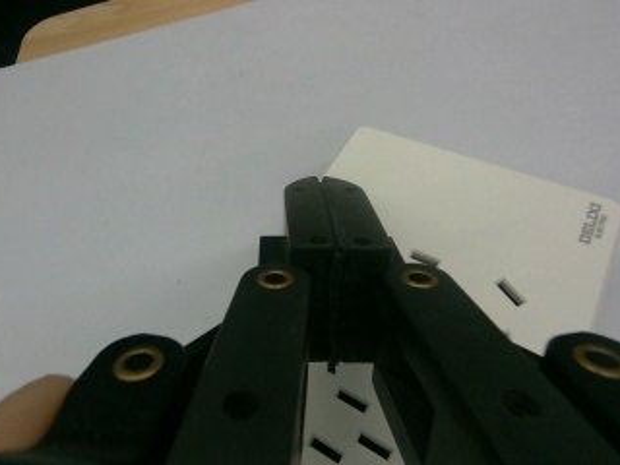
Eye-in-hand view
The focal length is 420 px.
depth reading for the white rectangular plastic power strip at (x=500, y=258): 4.8 inches
the surface at (x=396, y=152) depth from viewpoint: 5.8 inches
more distant: the surface at (x=252, y=169) or the surface at (x=460, y=340): the surface at (x=252, y=169)
3D distance between the surface at (x=252, y=169) and the white rectangular plastic power strip at (x=500, y=258): 4.3 inches
the surface at (x=258, y=312) camera depth: 2.6 inches
